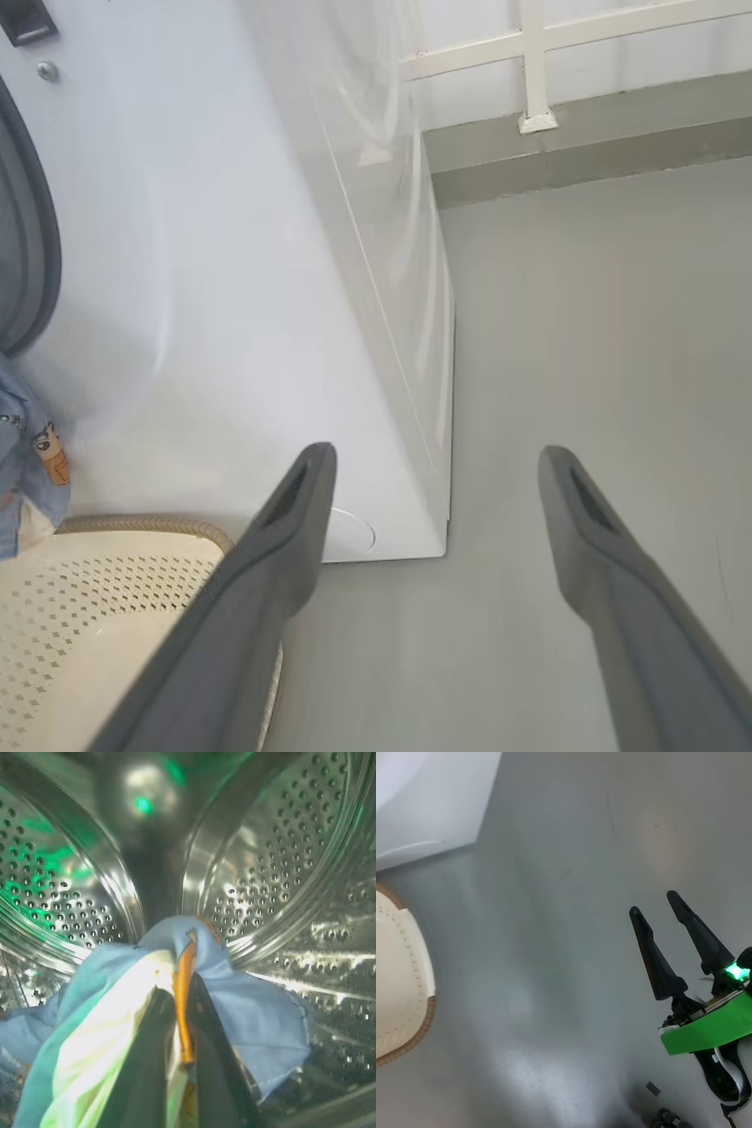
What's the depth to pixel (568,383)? 54.5 cm
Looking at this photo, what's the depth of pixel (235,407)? 31.2 cm
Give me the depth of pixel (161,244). 24.7 cm
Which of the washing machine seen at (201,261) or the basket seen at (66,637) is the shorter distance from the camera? The washing machine
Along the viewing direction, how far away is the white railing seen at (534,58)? 76.3 cm
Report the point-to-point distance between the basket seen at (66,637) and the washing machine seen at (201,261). 41.4 cm
